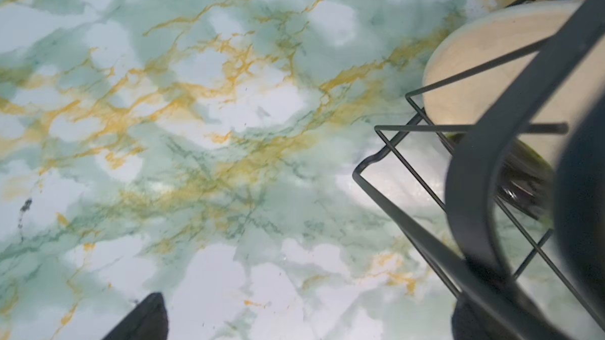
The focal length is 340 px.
hand lateral shift for the dish rack @ x=476, y=275	Right 39 millimeters.
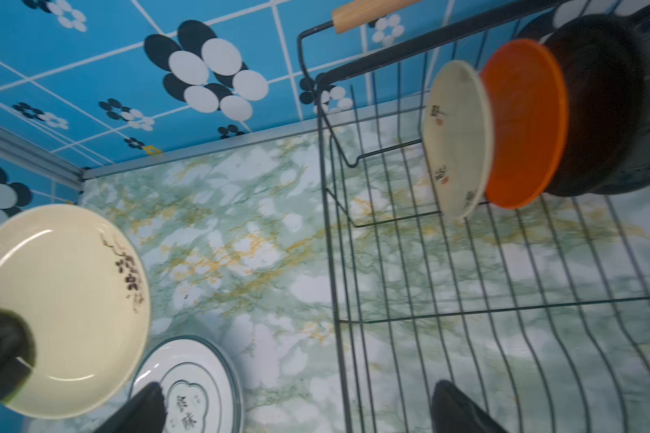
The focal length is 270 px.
hand lateral shift for the black plate @ x=593, y=46	Right 257 millimeters.
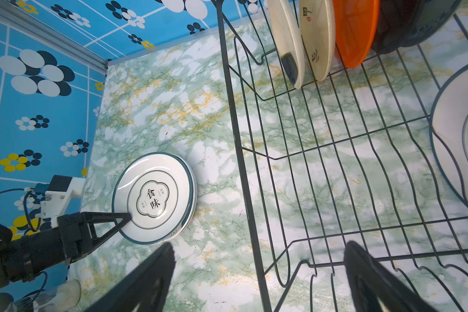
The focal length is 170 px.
hand lateral shift for the black plate @ x=406, y=14	Right 191 millimeters.
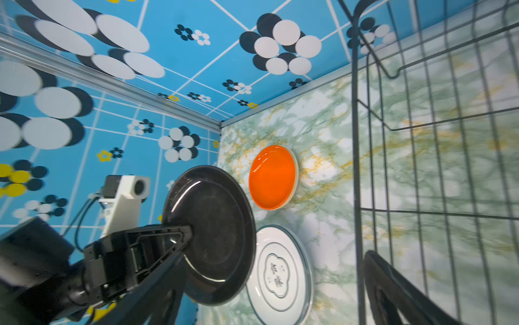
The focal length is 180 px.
hand lateral shift for the dish rack @ x=435, y=133	Right 243 millimeters.
